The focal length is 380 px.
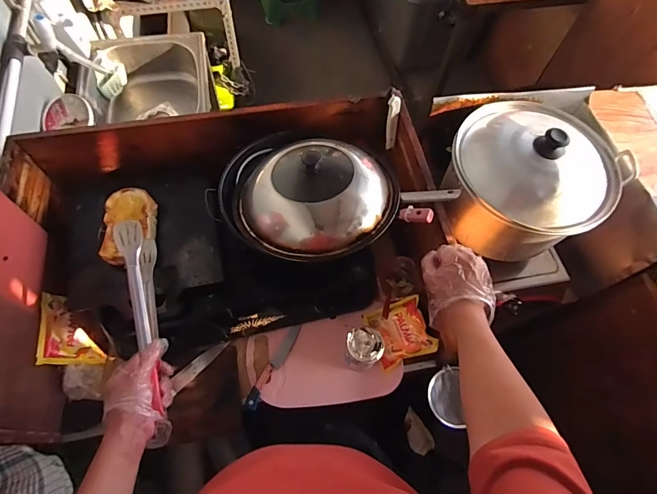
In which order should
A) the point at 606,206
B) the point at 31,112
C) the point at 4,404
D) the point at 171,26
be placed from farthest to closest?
the point at 171,26 > the point at 31,112 > the point at 606,206 > the point at 4,404

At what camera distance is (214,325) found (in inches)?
33.08

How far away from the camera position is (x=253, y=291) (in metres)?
0.830

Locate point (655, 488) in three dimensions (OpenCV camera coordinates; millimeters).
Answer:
(764, 564, 896)

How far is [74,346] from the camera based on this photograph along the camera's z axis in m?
0.787

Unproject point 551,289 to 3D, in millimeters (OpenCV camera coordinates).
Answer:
(528, 101, 908)

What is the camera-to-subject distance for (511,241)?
2.611ft

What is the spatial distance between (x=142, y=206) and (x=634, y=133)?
1432mm

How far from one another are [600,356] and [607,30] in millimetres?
1258

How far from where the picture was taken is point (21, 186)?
2.502 feet

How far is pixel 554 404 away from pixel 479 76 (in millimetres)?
1851

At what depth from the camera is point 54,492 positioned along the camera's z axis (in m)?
0.652

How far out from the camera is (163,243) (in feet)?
2.681

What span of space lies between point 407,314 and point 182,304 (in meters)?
0.488

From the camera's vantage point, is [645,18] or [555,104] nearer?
[555,104]

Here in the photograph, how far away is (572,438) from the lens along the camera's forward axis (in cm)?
108.4

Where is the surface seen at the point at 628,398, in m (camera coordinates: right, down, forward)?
(0.757, 0.382, 0.967)

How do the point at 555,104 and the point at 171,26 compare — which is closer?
the point at 555,104

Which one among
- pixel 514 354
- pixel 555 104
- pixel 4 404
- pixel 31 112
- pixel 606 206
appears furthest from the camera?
pixel 514 354

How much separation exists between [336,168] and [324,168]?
0.022 metres

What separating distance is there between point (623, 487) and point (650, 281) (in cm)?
52.2

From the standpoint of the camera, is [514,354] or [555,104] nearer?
[555,104]

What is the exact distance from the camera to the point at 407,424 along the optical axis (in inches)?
40.64
